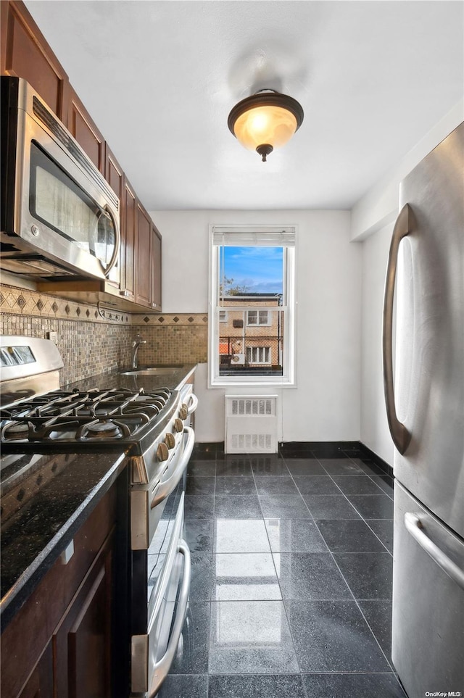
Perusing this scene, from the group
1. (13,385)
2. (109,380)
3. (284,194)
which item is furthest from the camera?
(284,194)

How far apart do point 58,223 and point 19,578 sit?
98 centimetres

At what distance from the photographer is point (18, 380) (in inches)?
48.0

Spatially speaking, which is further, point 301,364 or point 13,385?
point 301,364

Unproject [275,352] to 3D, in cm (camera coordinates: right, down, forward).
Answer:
(48, 4, 369)

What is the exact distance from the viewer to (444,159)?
0.87 meters

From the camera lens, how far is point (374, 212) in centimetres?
293

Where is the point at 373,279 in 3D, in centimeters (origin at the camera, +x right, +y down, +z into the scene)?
(138, -68, 326)

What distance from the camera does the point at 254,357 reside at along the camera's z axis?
370 centimetres

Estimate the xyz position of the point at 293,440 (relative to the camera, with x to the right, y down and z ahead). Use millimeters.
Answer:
(664, 979, 3590)

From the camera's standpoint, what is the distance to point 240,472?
3002mm

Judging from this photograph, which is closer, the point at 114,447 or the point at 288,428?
the point at 114,447

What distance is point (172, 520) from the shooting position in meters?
1.34

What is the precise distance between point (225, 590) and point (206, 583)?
0.33 feet

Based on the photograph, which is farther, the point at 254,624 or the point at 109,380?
the point at 109,380

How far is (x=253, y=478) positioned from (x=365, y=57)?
283 centimetres

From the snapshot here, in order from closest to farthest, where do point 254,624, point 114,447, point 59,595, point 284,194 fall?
1. point 59,595
2. point 114,447
3. point 254,624
4. point 284,194

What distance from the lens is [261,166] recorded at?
2564 mm

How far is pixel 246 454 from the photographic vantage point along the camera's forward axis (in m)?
3.45

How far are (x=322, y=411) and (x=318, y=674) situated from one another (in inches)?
99.3

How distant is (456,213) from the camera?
32.8 inches

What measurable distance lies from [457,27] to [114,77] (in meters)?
1.59

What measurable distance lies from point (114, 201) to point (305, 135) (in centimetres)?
137
